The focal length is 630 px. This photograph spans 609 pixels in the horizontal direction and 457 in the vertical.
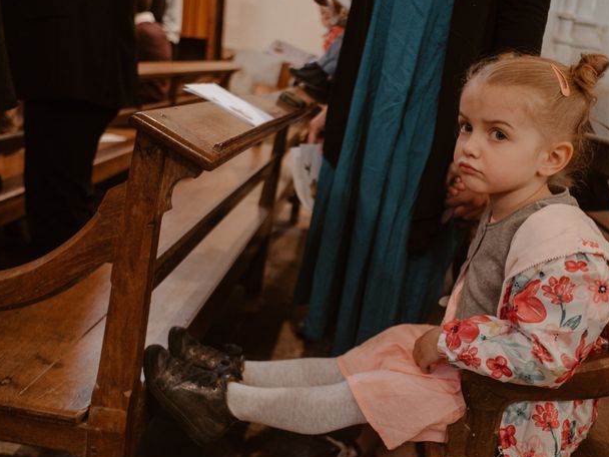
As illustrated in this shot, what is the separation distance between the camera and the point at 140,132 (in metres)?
0.93

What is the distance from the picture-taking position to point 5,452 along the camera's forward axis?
1612 mm

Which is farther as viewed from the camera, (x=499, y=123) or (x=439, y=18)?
(x=439, y=18)

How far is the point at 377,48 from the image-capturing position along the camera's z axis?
5.25ft

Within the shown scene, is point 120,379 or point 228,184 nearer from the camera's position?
point 120,379

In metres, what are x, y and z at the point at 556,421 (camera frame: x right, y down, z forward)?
(0.45, 0.34, 1.10)

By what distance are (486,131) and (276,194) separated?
1.85 m

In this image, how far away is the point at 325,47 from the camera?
235 centimetres

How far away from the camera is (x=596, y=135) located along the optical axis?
1538 millimetres

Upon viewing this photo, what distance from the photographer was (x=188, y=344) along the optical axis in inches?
52.3

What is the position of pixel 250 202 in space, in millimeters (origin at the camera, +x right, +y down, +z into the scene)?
(-250, -119, 2926)

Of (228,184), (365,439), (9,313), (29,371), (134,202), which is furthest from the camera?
(228,184)

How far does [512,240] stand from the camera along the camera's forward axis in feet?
3.74

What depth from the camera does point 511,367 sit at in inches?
39.1

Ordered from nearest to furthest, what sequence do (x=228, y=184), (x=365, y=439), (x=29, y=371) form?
(x=29, y=371), (x=365, y=439), (x=228, y=184)

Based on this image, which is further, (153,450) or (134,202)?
(153,450)

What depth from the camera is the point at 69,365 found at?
46.7 inches

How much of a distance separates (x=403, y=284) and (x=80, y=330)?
2.73 feet

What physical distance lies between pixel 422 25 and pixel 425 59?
0.08 m

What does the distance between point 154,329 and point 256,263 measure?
1313 millimetres

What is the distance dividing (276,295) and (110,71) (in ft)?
4.93

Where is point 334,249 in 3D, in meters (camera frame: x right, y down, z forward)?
(0.08, 0.06, 1.77)

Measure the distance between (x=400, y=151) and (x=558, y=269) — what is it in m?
0.66
